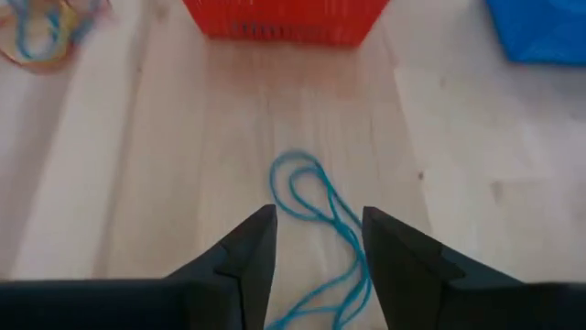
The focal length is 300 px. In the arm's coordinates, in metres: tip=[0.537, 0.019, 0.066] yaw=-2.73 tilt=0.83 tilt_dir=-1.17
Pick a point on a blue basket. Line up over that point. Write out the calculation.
Blue basket: at (540, 24)
Going straight down, the gripper lands at: (310, 253)
Offset right in the image ≈ 0.161 m
Offset up in the image ≈ 0.148 m
Image right, in the arm's axes = (cos(yaw), sin(yaw)) = (cos(-2.73), sin(-2.73)) = (-0.916, -0.400)
Image up, in the arm's axes = (-sin(yaw), cos(yaw)) = (0.400, -0.916)
Move = offset right · image right + offset up · image up = 0.161 · (-0.916, -0.400) + 0.148 · (0.400, -0.916) = (-0.088, -0.200) m
Target = tip + move = (0.537, 0.019) + (-0.088, -0.200) = (0.449, -0.181) m
Distance to move = √((-0.088)² + (-0.200)²) = 0.219 m
Lined up before the move (within 0.02 m)? 0.219 ≥ 0.02, so no
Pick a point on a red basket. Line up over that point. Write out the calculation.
Red basket: at (332, 22)
Going straight down, the gripper lands at: (310, 253)
Offset right in the image ≈ 0.017 m
Offset up in the image ≈ 0.152 m
Image right, in the arm's axes = (cos(yaw), sin(yaw)) = (cos(-2.73), sin(-2.73)) = (-0.916, -0.400)
Image up, in the arm's axes = (-sin(yaw), cos(yaw)) = (0.400, -0.916)
Move = offset right · image right + offset up · image up = 0.017 · (-0.916, -0.400) + 0.152 · (0.400, -0.916) = (0.045, -0.146) m
Target = tip + move = (0.537, 0.019) + (0.045, -0.146) = (0.582, -0.127) m
Distance to move = √(0.045² + (-0.146)²) = 0.153 m
Lined up before the move (within 0.02 m)? 0.153 ≥ 0.02, so no
